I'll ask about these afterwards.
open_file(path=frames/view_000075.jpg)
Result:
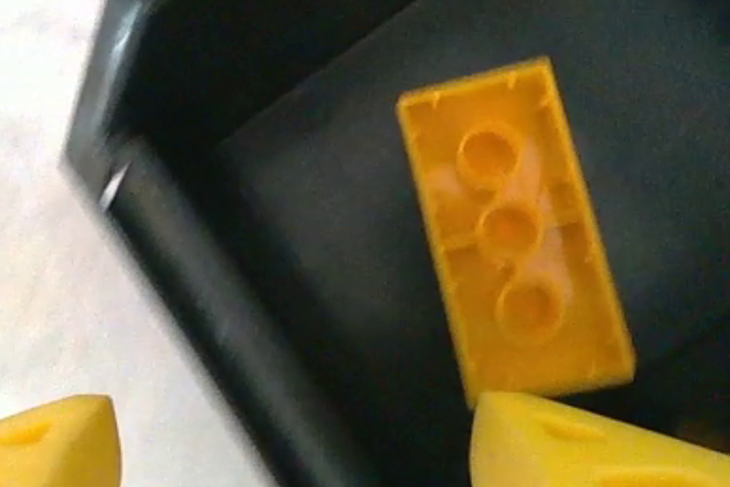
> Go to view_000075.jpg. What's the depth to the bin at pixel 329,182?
18.1 cm
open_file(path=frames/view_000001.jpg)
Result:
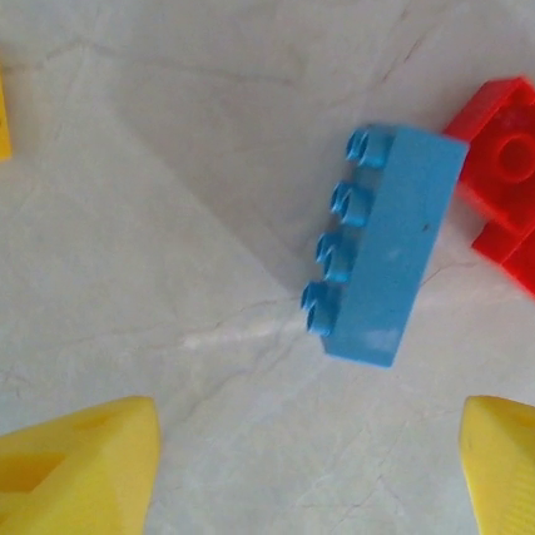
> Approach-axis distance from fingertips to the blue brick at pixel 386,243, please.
4.4 cm
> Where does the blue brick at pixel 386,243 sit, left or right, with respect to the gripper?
right
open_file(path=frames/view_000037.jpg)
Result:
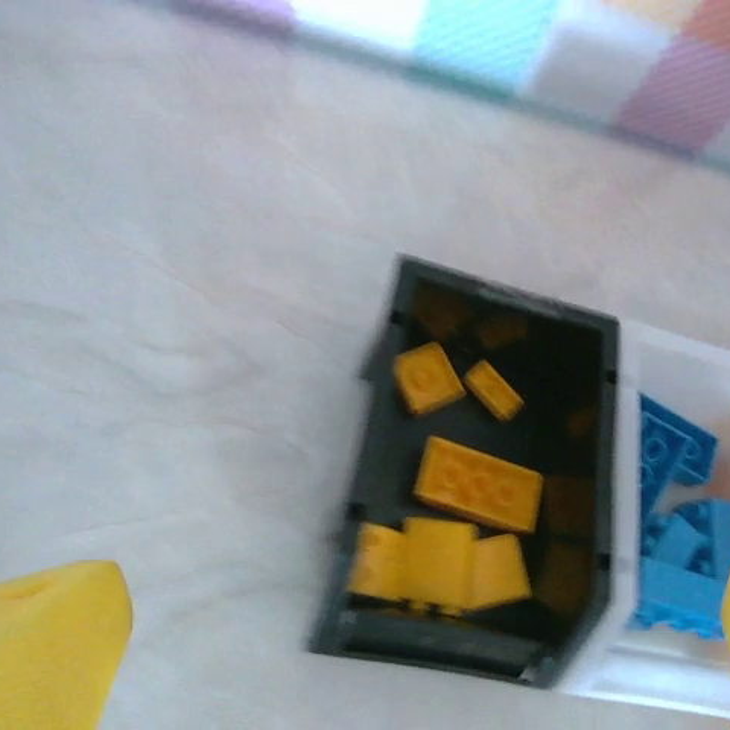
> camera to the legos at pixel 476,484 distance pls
31.5 cm
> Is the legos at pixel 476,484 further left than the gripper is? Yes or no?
no
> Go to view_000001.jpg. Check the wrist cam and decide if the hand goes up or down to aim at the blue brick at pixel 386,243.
up
